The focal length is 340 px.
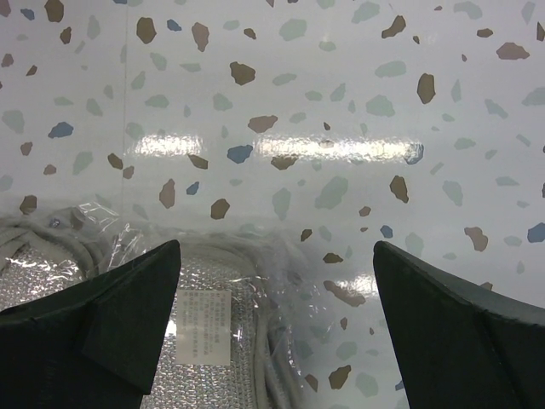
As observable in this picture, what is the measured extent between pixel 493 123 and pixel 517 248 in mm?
87

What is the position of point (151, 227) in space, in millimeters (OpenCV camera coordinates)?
(-93, 13, 243)

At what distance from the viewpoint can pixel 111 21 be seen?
0.241 meters

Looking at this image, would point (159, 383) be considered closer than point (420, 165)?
Yes

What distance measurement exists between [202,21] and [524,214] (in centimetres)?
26.2

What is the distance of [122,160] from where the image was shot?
0.797 feet

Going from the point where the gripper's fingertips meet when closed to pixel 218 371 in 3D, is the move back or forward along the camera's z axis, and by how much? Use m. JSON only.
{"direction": "forward", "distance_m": 0.031}

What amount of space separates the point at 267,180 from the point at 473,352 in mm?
179

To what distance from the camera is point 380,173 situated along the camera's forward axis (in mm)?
232

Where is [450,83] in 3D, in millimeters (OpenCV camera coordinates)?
(118, -87, 227)

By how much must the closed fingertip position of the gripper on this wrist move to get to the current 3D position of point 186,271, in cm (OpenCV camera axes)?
(-5.1, 1.6, 3.8)

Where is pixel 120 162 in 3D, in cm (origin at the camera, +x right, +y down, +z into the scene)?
(-11.6, -3.5, 24.3)

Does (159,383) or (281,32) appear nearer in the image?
(159,383)

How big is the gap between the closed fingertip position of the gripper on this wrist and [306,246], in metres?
0.089

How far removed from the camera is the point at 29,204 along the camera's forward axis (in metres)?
0.248

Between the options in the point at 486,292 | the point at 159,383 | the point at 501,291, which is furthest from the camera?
the point at 501,291

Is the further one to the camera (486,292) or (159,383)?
(159,383)

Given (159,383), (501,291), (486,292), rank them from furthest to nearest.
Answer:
(501,291)
(159,383)
(486,292)

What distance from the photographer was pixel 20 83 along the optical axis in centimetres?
24.6

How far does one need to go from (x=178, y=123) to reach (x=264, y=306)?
0.142m

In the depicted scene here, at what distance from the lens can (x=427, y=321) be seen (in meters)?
0.096

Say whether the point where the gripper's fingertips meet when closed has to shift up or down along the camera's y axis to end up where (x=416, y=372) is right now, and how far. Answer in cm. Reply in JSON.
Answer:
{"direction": "down", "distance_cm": 3.3}

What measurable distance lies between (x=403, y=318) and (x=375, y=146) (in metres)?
0.145

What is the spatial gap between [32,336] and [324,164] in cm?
19.8

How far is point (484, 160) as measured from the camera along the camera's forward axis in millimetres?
227

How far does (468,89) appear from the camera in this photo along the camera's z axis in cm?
22.7

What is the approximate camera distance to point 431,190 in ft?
0.754
